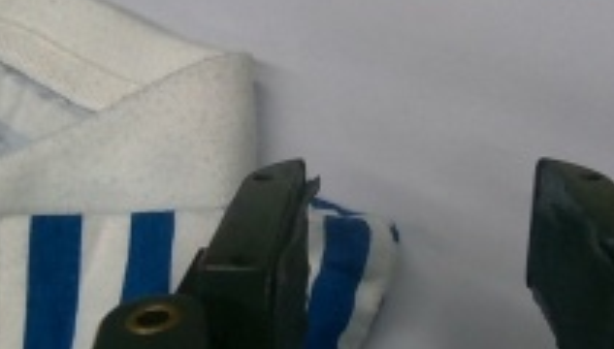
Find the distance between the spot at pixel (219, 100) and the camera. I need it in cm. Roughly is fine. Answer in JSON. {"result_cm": 14}
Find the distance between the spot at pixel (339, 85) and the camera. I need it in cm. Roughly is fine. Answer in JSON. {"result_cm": 16}
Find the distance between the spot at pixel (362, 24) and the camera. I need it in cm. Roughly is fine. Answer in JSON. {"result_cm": 16}
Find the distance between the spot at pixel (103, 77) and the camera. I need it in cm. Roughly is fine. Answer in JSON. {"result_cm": 16}
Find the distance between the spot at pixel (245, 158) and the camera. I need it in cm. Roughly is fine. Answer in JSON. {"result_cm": 14}
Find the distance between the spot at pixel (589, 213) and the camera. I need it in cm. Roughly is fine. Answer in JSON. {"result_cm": 8}
